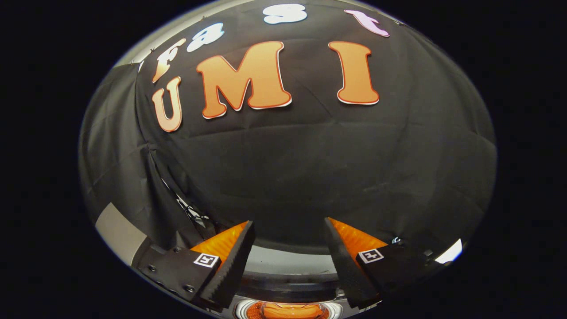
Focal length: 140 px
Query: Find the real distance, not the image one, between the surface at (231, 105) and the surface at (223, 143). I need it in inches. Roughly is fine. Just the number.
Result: 8
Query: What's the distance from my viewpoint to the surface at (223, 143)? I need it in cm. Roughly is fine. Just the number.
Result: 58
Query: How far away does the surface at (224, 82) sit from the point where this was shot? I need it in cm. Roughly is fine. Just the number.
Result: 44
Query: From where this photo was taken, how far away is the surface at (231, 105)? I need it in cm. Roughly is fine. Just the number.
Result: 49
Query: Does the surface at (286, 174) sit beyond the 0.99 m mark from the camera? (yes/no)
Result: No
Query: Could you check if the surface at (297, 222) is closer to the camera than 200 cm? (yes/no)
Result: Yes
